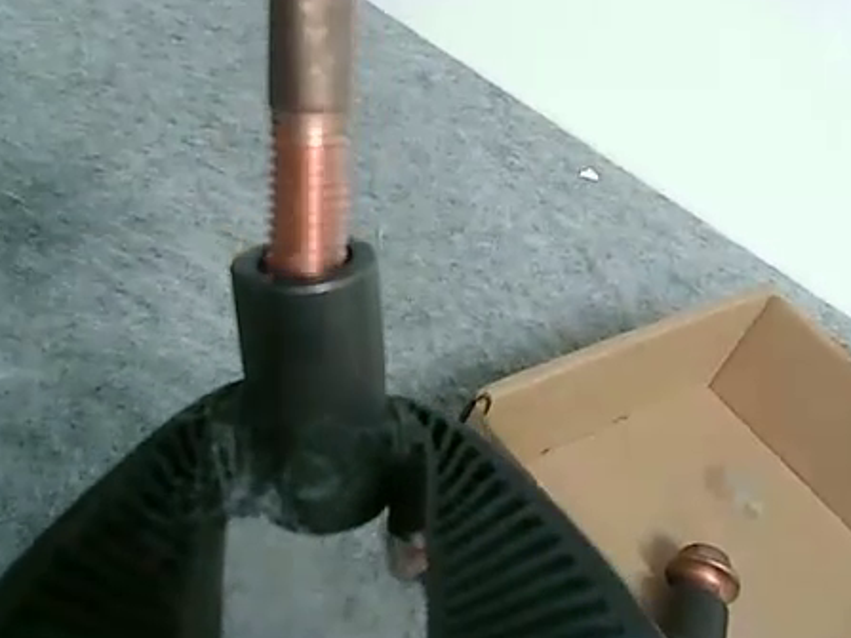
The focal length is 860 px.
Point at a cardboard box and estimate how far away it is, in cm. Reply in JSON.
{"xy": [724, 423], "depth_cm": 32.7}
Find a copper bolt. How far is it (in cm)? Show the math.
Pixel: (699, 564)
Edges: (676, 558), (740, 582)
Apparent span = √((740 − 676)² + (582 − 558)²) = 68 px
Real span ≈ 1.9 cm
Depth = focal length × real span ÷ apparent span = 860 × 1.9 ÷ 68 = 24.0 cm
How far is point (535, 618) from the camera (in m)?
0.08
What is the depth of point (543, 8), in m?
0.47
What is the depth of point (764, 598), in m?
0.27
